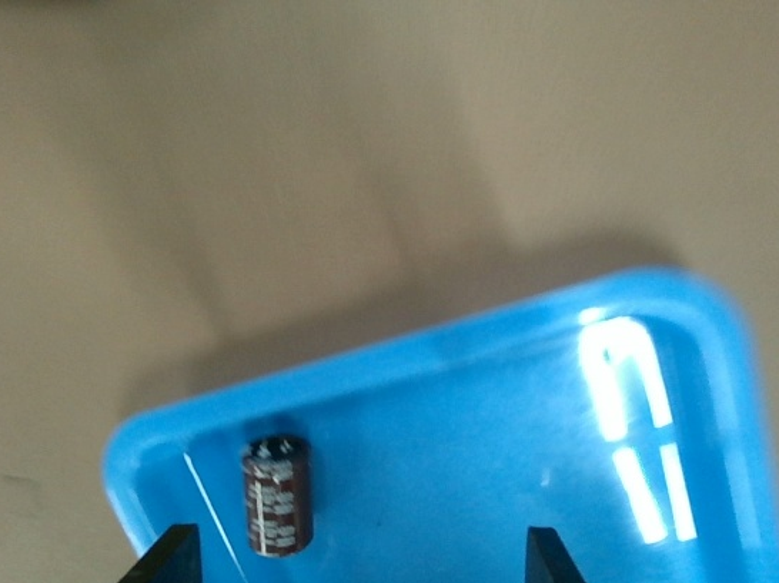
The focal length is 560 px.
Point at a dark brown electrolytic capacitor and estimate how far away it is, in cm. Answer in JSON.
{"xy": [274, 462], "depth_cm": 22.4}
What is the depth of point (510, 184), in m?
0.211
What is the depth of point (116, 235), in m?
0.238
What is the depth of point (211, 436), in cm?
25.2
